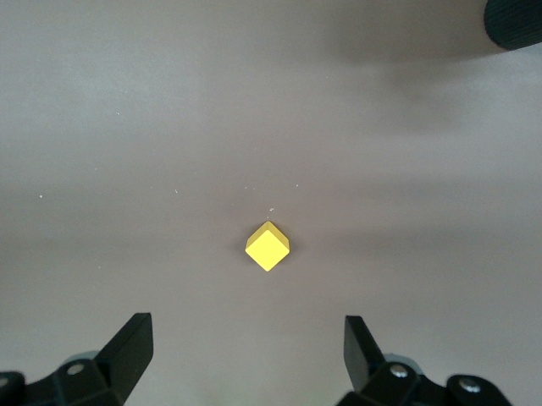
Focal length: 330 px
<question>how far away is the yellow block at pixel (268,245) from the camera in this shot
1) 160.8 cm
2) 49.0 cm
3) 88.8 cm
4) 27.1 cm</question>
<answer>2) 49.0 cm</answer>
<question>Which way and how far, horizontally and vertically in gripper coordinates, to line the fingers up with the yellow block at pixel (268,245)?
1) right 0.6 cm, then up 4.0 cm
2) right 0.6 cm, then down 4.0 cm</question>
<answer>2) right 0.6 cm, then down 4.0 cm</answer>
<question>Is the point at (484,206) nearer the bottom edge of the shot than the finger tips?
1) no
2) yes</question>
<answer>1) no</answer>
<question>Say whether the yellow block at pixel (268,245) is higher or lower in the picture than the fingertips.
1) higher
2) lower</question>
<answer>1) higher</answer>
